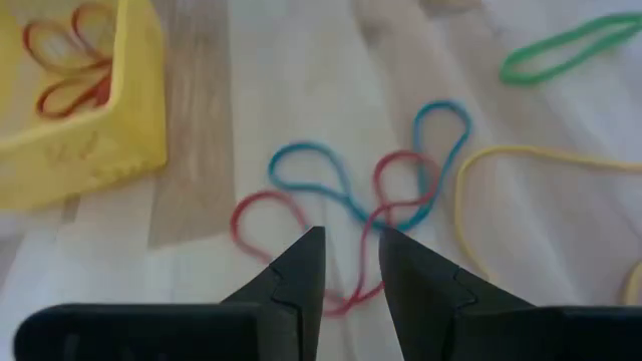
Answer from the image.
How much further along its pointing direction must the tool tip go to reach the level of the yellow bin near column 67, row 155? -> 3.9 centimeters from the fingertips.
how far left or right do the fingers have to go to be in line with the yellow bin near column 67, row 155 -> 12.1 centimeters to the left, roughly.
